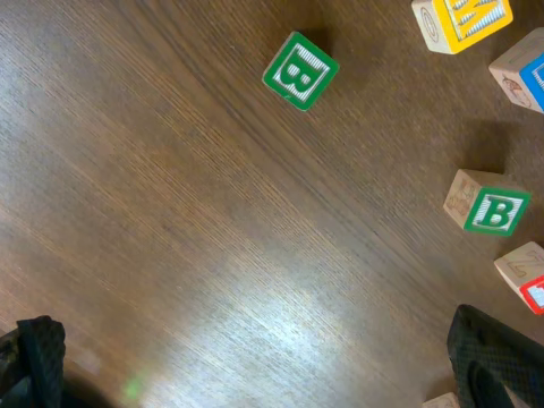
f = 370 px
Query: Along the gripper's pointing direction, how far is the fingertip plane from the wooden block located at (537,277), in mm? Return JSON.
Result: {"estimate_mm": 120}
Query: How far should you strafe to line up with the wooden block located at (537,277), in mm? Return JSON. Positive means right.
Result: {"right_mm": 189}
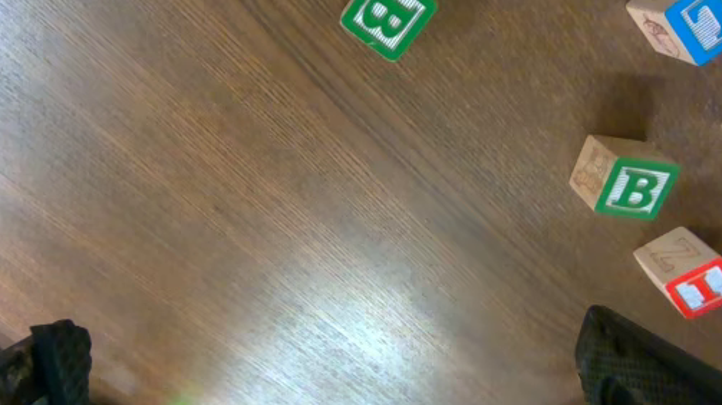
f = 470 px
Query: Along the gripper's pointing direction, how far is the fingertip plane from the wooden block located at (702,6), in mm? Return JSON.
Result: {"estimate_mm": 122}
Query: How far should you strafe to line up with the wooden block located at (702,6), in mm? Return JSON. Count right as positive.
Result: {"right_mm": 151}
